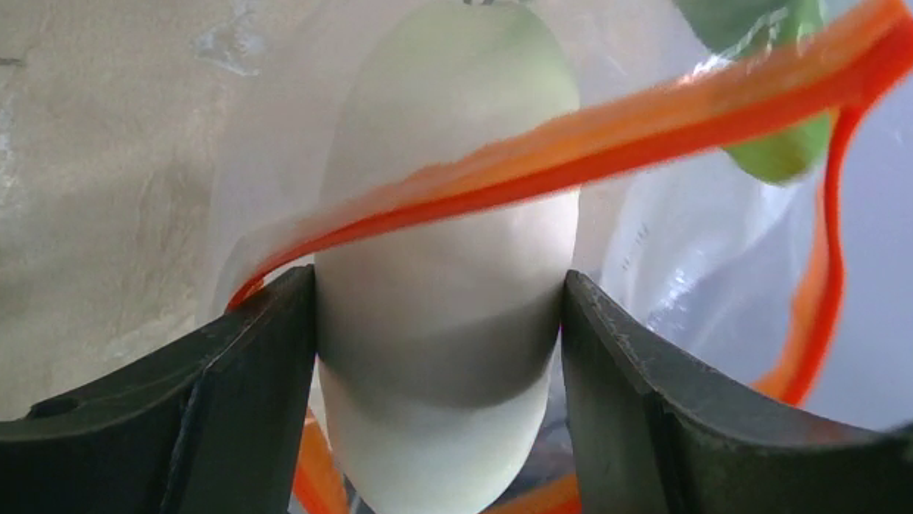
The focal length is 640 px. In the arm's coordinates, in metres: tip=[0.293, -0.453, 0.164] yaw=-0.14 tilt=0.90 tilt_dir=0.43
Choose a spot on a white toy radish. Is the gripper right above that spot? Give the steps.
White toy radish: pixel (446, 307)
Spot straight below the gripper: (440, 281)
Gap right in the picture ≈ -0.018 m
Gap up in the picture ≈ 0.011 m (as if seen from straight overhead; perspective puts the point's pixel below the landing spot)
Picture right, in the arm's axes = (cos(yaw), sin(yaw)) = (cos(-0.14), sin(-0.14)) = (0.990, -0.140)
Picture up, in the arm's axes = (-sin(yaw), cos(yaw)) = (0.140, 0.990)
Move = gap right × picture right + gap up × picture up = -0.018 × (0.990, -0.140) + 0.011 × (0.140, 0.990) = (-0.016, 0.013) m
New position = tip + move = (0.293, -0.453) + (-0.016, 0.013) = (0.277, -0.440) m
Distance to move = √((-0.016)² + 0.013²) = 0.021 m
Lined up (within 0.02 m)? 0.021 ≥ 0.02, so no
